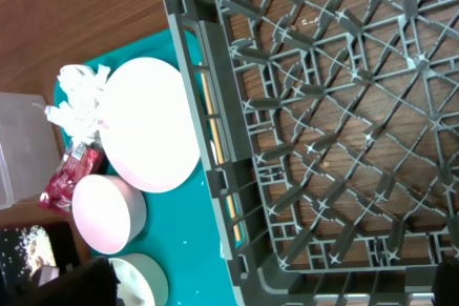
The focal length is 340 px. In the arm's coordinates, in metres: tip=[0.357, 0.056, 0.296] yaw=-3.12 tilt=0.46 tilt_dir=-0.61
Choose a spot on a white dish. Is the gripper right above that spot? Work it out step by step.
White dish: at (147, 131)
Where the gripper would land: (379, 143)
Offset right in the image ≈ -0.314 m
Offset up in the image ≈ 0.001 m
Image right, in the arm's axes = (cos(yaw), sin(yaw)) = (cos(-3.12), sin(-3.12)) = (-1.000, -0.022)
Image up, in the arm's axes = (-sin(yaw), cos(yaw)) = (0.022, -1.000)
Move = offset right × image right + offset up × image up = -0.314 × (-1.000, -0.022) + 0.001 × (0.022, -1.000) = (0.314, 0.006) m
Target = tip + move = (0.357, 0.056) + (0.314, 0.006) = (0.671, 0.062) m
Distance to move = √(0.314² + 0.006²) = 0.314 m
Lined up (within 0.02 m)? 0.314 ≥ 0.02, so no
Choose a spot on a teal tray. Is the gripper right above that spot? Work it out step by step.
Teal tray: at (178, 239)
Where the gripper would land: (379, 143)
Offset right in the image ≈ -0.278 m
Offset up in the image ≈ -0.157 m
Image right, in the arm's axes = (cos(yaw), sin(yaw)) = (cos(-3.12), sin(-3.12)) = (-1.000, -0.022)
Image up, in the arm's axes = (-sin(yaw), cos(yaw)) = (0.022, -1.000)
Move = offset right × image right + offset up × image up = -0.278 × (-1.000, -0.022) + (-0.157) × (0.022, -1.000) = (0.275, 0.163) m
Target = tip + move = (0.357, 0.056) + (0.275, 0.163) = (0.632, 0.219) m
Distance to move = √(0.275² + 0.163²) = 0.320 m
Lined up (within 0.02 m)? 0.320 ≥ 0.02, so no
